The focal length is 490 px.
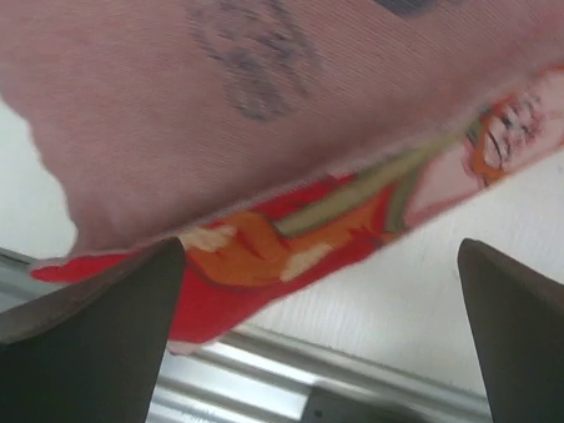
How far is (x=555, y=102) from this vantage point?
0.285 meters

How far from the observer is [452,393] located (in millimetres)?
372

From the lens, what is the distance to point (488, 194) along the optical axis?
353 mm

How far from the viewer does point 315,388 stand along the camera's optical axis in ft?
1.231

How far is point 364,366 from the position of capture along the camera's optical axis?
0.373m

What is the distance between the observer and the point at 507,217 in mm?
354

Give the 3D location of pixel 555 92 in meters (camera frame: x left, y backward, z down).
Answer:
(-0.167, -0.282, -0.072)

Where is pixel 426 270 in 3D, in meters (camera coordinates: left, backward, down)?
(-0.109, -0.362, 0.044)

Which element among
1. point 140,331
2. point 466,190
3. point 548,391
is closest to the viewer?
point 548,391

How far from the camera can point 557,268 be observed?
13.97 inches

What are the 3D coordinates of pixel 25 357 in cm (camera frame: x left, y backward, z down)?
(3.9, -7.8, 2.2)

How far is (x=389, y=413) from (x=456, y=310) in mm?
95

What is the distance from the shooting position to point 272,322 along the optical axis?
1.224ft

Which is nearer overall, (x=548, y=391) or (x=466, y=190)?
(x=548, y=391)

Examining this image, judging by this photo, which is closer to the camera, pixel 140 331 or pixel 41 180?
pixel 140 331

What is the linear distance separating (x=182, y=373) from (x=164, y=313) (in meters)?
0.261

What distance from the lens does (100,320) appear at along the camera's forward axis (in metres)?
0.101

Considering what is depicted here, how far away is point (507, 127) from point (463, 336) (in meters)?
0.165

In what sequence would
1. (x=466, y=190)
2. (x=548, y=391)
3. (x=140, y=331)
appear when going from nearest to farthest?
(x=548, y=391)
(x=140, y=331)
(x=466, y=190)

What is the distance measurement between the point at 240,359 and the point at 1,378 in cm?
31.7

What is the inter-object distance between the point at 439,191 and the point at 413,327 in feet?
0.397

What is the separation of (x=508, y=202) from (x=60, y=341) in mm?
339

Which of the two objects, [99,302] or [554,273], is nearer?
[99,302]
